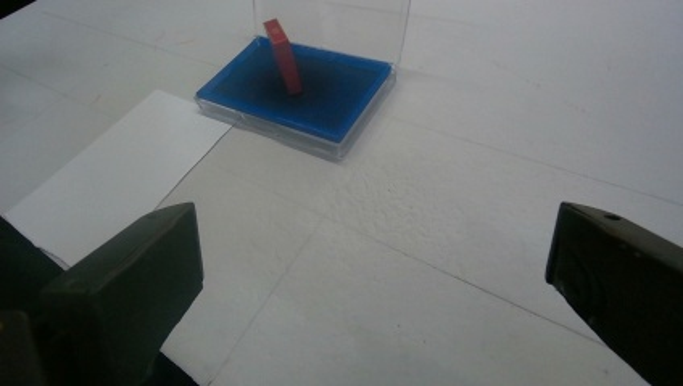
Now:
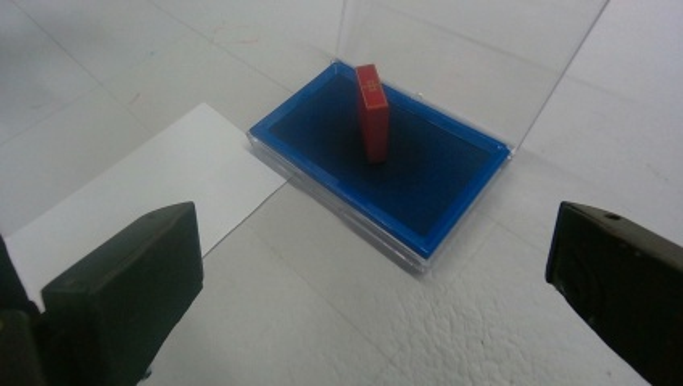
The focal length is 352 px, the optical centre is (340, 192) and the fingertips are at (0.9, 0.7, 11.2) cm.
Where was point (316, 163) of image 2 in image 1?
[252, 105]
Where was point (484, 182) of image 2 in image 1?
[376, 89]
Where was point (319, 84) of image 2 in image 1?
[246, 54]
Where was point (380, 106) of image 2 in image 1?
[282, 40]
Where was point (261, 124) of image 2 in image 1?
[205, 87]
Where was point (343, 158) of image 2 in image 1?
[271, 97]
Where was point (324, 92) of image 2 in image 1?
[252, 59]
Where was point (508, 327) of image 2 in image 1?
[406, 177]
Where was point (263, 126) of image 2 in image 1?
[207, 88]
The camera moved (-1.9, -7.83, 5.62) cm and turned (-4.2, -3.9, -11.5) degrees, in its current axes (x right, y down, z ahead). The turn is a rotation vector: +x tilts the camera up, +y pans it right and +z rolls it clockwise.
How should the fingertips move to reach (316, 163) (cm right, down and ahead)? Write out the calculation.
Match in image 1: (252, 105)
Lens distortion: small
With the camera's turn undone = (252, 105) rotated by (4.2, 3.9, 11.5) degrees = (297, 65)
Shift in y = 65 - 163 = -98 px
Pixels from centre = 65 - 192 = -127 px
Depth = (focal length * move down - pixels from centre * move ahead) / shift = (352 * (-7.83) - (-127) * 5.62) / (-98) = (-2756.16 - (-713.74)) / (-98) = -2042.42 / (-98) = 20.8 cm
Right of the camera = (x - centre x) * depth / focal length = (316 - 340) * 20.8 / 352 = -1.4 cm
Down from the camera = (y - centre y) * depth / focal length = (163 - 192) * 20.8 / 352 = -1.7 cm
From the fingertips = (right, down, depth) - fingertips = (-1.4, -1.7, 20.8) - (0.9, 0.7, 11.2) = (-2.3, -2.4, 9.6) cm
If I closed now, would that point be between the fingertips? no
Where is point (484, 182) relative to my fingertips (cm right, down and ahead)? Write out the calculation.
Match in image 1: (376, 89)
Lens distortion: small
With the camera's turn undone = (376, 89) rotated by (4.2, 3.9, 11.5) degrees = (425, 71)
Shift in y = 71 - 182 = -111 px
Pixels from centre = 71 - 192 = -121 px
Depth = (focal length * move down - pixels from centre * move ahead) / shift = (352 * (-7.83) - (-121) * 5.62) / (-111) = (-2756.16 - (-680.02)) / (-111) = -2076.14 / (-111) = 18.7 cm
Right of the camera = (x - centre x) * depth / focal length = (484 - 340) * 18.7 / 352 = 7.6 cm
Down from the camera = (y - centre y) * depth / focal length = (182 - 192) * 18.7 / 352 = -0.5 cm
From the fingertips = (right, down, depth) - fingertips = (7.6, -0.5, 18.7) - (0.9, 0.7, 11.2) = (6.7, -1.2, 7.5) cm
If I closed now, would that point be between the fingertips? no
